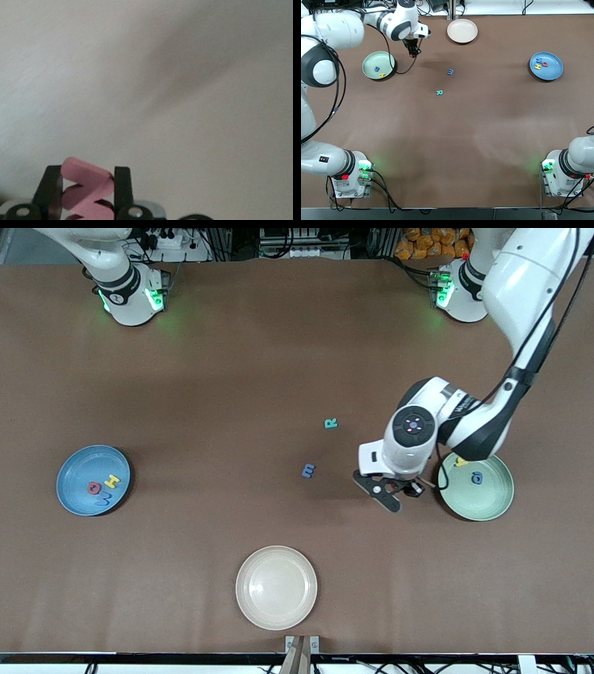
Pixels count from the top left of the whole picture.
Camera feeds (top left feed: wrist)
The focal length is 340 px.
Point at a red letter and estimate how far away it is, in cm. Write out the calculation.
Location: (84, 209)
Opposite edges: (62, 199), (105, 200)
Size in pixels = √((105 − 62)² + (200 − 199)²) = 43 px
Physical size ≈ 1.9 cm
Depth = focal length × physical size / size in pixels = 340 × 1.9 / 43 = 15.0 cm
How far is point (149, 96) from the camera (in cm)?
23.9
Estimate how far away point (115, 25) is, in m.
0.230
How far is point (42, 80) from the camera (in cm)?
24.4
